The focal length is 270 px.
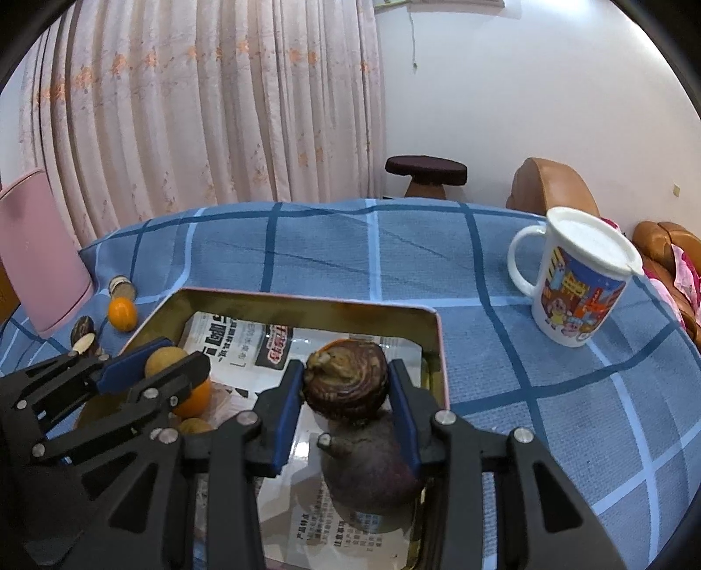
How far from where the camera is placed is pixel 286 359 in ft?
0.61

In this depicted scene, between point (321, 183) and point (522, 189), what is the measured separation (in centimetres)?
128.6

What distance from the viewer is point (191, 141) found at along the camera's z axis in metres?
0.88

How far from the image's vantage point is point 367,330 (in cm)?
18.5

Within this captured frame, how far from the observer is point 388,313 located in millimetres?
170

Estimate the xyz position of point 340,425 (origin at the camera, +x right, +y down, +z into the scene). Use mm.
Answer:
(-1, 54, 106)

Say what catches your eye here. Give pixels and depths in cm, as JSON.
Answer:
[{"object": "dark purple fruit", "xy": [346, 379], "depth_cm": 10.3}]

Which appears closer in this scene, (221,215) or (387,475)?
(387,475)

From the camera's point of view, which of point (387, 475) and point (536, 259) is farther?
point (536, 259)

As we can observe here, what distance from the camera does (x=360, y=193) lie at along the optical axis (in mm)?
2127

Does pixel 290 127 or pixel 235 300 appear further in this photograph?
pixel 290 127

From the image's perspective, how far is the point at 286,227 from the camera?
0.27 m

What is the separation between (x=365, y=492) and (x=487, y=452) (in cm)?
5.0

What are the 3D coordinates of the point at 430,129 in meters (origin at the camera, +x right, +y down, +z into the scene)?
(0.764, -1.485, 1.904)

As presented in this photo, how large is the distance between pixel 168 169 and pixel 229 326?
3.567 feet

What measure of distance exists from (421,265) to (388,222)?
0.178 ft

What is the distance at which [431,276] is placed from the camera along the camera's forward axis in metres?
0.24

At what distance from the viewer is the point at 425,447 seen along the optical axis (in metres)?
0.07
